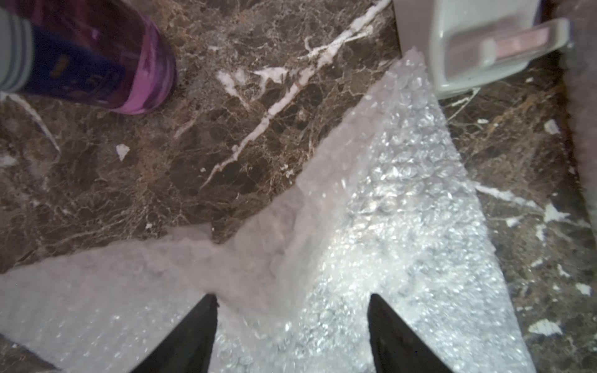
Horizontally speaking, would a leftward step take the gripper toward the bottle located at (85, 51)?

Yes.

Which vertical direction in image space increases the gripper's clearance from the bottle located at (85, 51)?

Down.

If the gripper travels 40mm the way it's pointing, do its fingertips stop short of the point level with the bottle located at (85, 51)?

No.

